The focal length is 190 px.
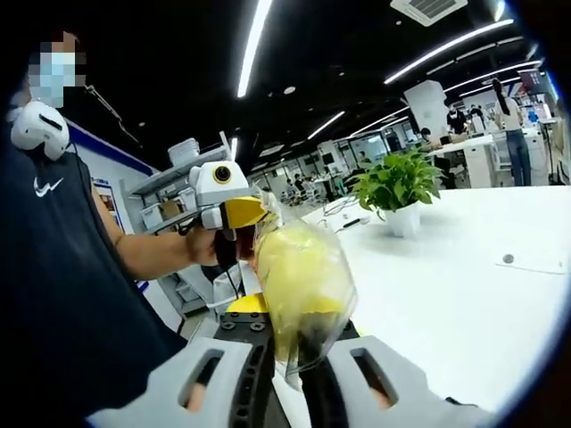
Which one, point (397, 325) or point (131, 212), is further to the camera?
point (131, 212)

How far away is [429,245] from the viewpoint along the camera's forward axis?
19.52 inches

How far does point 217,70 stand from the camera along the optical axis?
1857 mm

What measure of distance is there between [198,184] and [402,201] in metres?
0.629

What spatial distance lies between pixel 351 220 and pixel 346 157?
5236mm

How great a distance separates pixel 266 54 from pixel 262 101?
1304 mm

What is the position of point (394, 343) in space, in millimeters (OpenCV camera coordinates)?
(212, 262, 254)

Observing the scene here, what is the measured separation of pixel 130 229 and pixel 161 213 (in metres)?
0.532

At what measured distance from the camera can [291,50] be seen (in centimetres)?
189.7

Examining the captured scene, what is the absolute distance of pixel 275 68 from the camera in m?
2.250

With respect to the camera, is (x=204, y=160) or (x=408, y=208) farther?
(x=204, y=160)

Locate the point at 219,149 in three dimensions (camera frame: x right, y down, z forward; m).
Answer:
(-0.796, -0.732, 2.061)

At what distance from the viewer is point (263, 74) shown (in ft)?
7.660

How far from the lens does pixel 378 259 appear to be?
1.930 ft

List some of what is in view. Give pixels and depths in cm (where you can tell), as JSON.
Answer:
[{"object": "white table", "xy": [464, 302]}, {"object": "small round cap", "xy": [508, 259]}, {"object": "potted plant", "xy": [397, 192], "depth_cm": 51.5}, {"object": "clear plastic bag", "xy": [299, 285]}]

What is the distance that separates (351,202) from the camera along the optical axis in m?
1.549

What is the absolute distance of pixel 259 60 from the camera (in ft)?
6.406

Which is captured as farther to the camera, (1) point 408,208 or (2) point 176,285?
(2) point 176,285
